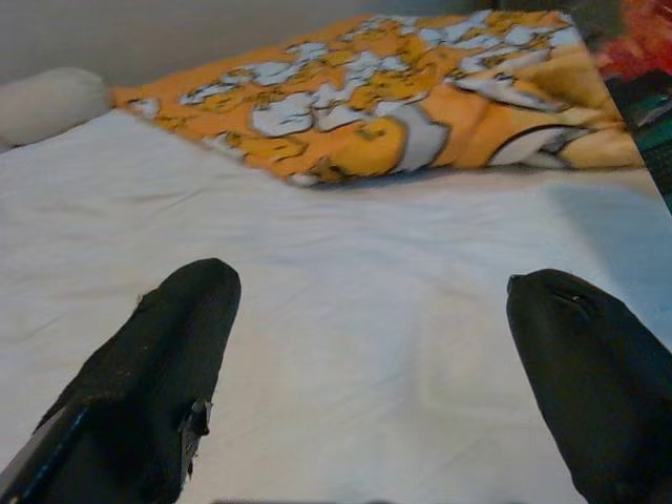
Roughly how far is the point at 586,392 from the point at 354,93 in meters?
0.753

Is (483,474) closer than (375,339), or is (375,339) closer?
(483,474)

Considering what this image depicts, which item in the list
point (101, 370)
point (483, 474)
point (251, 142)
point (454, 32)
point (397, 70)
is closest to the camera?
point (101, 370)

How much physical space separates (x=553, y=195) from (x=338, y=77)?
0.549m

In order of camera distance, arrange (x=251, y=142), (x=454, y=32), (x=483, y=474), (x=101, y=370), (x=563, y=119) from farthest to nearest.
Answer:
(x=454, y=32) → (x=251, y=142) → (x=563, y=119) → (x=483, y=474) → (x=101, y=370)

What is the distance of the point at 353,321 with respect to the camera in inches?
14.40

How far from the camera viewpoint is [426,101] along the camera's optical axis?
52.7 centimetres

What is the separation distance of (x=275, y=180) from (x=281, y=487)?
400 mm

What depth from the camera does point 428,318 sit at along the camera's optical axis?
356 mm

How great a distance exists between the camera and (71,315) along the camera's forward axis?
42.8cm

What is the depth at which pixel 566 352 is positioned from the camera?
0.078 metres

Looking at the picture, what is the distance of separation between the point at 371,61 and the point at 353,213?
578 millimetres

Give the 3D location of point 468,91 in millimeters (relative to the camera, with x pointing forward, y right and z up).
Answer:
(500, 150, 187)

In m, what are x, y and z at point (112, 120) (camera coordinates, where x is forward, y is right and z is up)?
(0.903, -0.481, 0.279)

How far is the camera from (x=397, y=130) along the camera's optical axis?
0.506m

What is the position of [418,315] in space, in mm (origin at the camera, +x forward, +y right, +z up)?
(361, 65, -53)

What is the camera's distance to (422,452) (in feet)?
0.898

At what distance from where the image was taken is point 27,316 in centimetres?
43.9

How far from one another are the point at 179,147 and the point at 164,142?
0.054m

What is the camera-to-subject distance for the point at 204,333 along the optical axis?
80 mm

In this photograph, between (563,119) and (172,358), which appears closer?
(172,358)

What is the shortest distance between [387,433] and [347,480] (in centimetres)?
4.0
